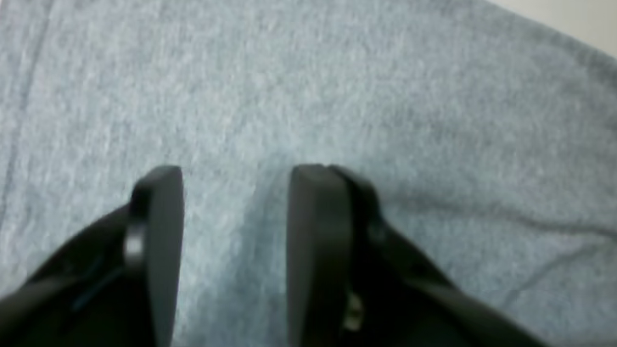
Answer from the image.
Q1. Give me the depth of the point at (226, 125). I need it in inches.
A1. 9 in

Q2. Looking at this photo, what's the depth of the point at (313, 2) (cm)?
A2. 26 cm

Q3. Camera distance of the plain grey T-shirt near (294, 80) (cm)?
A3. 25 cm

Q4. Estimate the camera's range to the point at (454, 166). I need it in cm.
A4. 26 cm

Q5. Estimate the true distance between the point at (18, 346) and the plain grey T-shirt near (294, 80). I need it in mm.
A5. 205 mm

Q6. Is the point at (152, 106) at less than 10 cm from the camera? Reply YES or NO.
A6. NO

